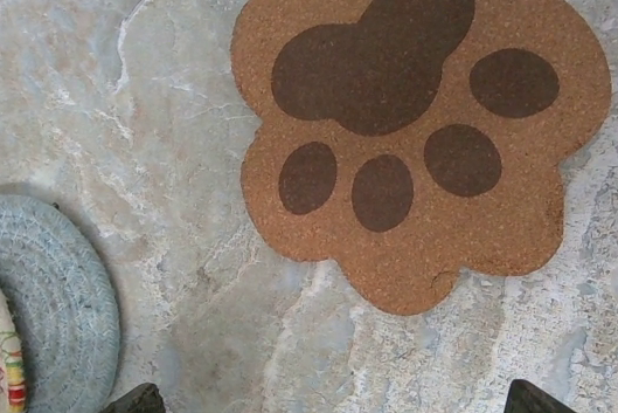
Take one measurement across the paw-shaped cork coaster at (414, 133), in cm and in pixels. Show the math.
Real size ≈ 10.5 cm
Edge pixels: (256, 136), (592, 136)
Size in the image = 592 - 256 = 336 px
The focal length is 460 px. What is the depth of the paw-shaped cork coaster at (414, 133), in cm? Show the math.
Depth = focal length · real size / size in the image = 460 · 10.5 / 336 = 14.4 cm
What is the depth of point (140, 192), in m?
0.180
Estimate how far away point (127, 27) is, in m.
0.176
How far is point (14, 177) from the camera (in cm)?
19.8
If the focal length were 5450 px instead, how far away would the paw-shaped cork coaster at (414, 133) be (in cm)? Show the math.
Depth = focal length · real size / size in the image = 5450 · 10.5 / 336 = 170.3 cm
